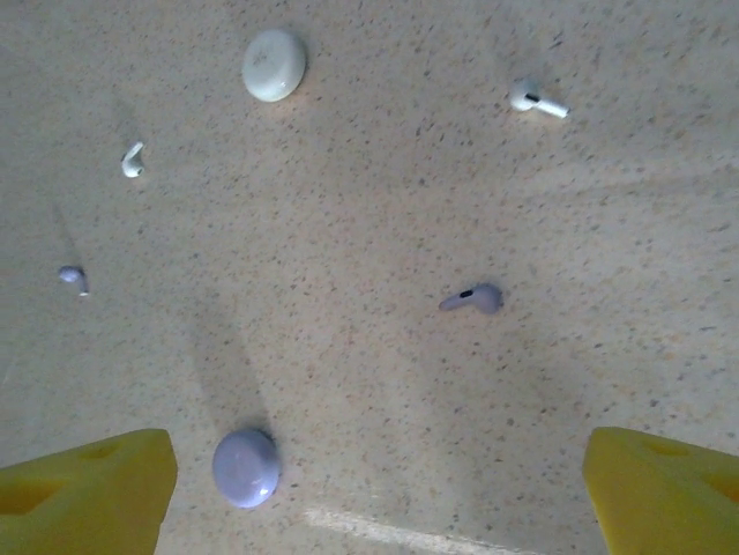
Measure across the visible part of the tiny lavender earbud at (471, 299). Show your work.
Actual span ≈ 2.9 cm
Endpoints: (447, 299), (501, 299)
Span in the image = 501 - 447 = 54 px
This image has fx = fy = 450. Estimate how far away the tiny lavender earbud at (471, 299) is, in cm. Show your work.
Distance from the camera = focal length * actual span / span in the image = 450 * 2.9 / 54 = 24.2 cm
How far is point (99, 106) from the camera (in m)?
0.424
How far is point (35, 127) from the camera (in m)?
0.473
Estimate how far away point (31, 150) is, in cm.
47.3
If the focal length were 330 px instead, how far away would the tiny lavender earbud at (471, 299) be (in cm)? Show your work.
Distance from the camera = focal length * actual span / span in the image = 330 * 2.9 / 54 = 17.7 cm
